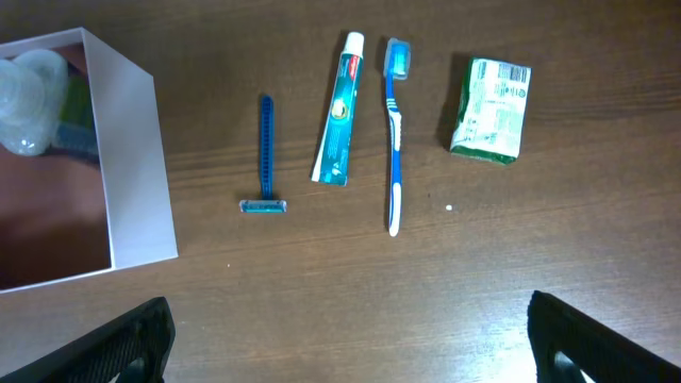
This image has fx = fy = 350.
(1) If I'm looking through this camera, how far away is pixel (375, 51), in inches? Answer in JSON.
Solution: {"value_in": 13.7}
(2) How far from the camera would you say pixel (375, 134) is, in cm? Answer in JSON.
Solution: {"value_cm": 34.1}
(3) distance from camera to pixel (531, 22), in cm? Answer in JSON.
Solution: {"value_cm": 34.2}
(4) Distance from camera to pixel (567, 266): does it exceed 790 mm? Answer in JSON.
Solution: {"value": false}
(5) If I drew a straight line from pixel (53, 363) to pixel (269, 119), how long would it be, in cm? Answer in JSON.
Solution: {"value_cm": 29.7}
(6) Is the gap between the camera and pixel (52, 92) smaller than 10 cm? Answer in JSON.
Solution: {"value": false}
